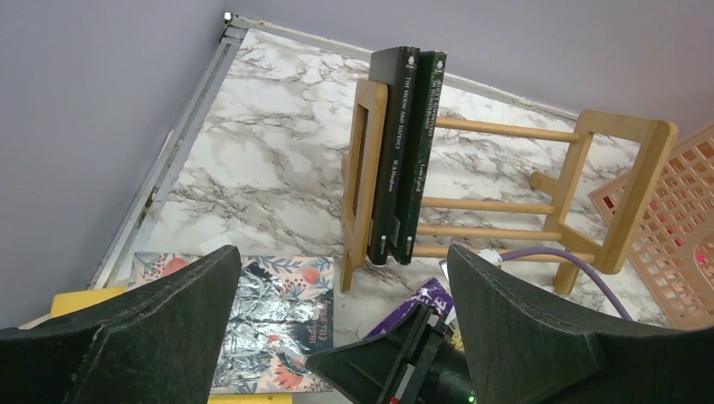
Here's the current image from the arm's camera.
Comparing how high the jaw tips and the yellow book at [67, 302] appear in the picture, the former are higher.
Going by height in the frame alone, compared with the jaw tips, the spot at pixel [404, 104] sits higher.
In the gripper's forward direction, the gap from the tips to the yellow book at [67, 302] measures 8 centimeters.
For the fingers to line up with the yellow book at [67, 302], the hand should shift 28 centimeters to the left.
